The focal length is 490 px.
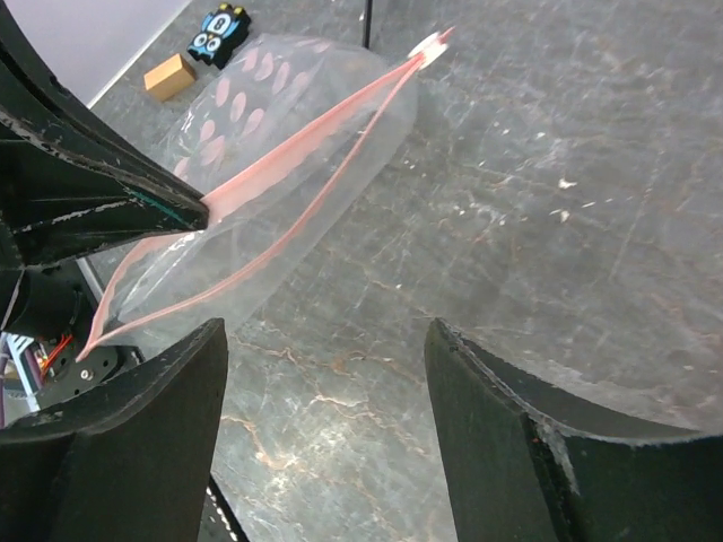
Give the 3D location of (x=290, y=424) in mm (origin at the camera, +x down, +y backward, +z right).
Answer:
(118, -374, -55)

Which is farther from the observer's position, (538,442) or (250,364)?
(250,364)

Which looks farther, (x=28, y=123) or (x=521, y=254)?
(x=521, y=254)

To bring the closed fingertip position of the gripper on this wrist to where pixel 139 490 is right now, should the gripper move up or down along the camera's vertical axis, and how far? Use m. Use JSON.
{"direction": "down", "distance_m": 0.019}

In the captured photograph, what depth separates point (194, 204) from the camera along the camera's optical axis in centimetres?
21.8

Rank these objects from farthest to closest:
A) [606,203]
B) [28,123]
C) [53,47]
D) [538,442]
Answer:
[53,47] → [606,203] → [28,123] → [538,442]

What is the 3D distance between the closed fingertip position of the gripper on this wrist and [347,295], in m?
0.24

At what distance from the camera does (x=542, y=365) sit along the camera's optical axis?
1.081 feet

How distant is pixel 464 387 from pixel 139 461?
2.56 inches

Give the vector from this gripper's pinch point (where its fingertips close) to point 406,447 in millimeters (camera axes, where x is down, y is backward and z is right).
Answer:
(106, -192, 42)

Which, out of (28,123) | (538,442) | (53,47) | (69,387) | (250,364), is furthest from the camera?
(53,47)

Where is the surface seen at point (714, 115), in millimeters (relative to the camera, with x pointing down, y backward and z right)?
(-105, -345, 239)

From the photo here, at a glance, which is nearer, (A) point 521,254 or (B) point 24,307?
(A) point 521,254

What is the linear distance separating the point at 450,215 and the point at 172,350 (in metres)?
0.30

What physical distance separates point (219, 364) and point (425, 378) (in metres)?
0.24

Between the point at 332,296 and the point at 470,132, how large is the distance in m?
0.17

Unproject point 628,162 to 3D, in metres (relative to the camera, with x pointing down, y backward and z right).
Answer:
(-0.076, -0.354, 0.187)

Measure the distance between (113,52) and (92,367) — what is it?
1.419ft

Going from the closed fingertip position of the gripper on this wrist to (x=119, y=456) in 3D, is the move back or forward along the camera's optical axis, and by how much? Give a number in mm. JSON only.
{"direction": "back", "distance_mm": 79}

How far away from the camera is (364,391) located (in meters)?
0.36

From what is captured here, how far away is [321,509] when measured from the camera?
346 millimetres

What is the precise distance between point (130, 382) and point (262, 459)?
1.006 feet

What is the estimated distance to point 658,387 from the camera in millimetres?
305

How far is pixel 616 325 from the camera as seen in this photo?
1.059 ft

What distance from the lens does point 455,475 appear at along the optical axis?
0.11 m

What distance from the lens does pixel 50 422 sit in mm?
70

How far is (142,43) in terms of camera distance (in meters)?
0.60
